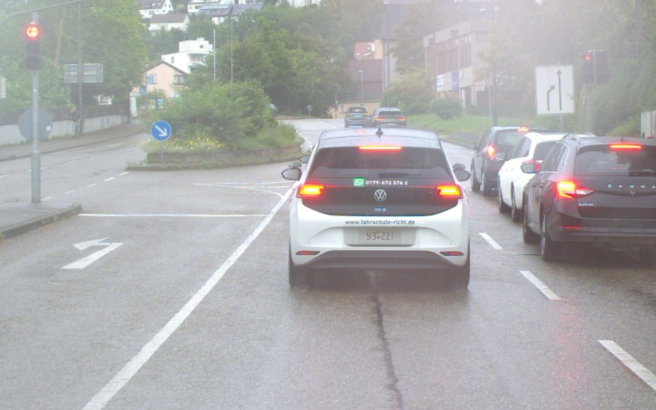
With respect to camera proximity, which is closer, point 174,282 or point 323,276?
point 323,276

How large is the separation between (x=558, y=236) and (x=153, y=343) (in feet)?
28.0

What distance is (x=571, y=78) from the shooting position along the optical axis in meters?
53.9

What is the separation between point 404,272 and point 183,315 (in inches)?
97.8

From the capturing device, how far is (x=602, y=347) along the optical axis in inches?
475

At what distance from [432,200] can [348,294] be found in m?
1.19

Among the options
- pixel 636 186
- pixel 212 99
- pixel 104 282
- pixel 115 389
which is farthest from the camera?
pixel 212 99

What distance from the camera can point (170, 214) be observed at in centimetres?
2848

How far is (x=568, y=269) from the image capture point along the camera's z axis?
18870mm

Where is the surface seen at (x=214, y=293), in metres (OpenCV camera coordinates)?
(-1.07, 0.83, 15.93)

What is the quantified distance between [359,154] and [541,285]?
2514mm

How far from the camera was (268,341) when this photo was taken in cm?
1238

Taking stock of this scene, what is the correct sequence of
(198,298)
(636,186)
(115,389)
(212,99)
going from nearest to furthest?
(115,389)
(198,298)
(636,186)
(212,99)

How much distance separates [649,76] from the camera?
4450 centimetres

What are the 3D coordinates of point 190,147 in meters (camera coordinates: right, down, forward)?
(-4.05, -1.69, 49.22)

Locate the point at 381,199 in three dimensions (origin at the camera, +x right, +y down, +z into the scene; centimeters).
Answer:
(50, -5, 1562)

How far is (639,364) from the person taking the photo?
11313mm

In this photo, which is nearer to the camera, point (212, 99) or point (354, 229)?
point (354, 229)

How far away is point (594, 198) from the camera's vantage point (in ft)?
60.8

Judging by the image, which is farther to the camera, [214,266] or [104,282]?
[214,266]

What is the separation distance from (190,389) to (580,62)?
44848mm

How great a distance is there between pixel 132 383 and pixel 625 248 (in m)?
9.68

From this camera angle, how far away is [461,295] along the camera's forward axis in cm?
1586
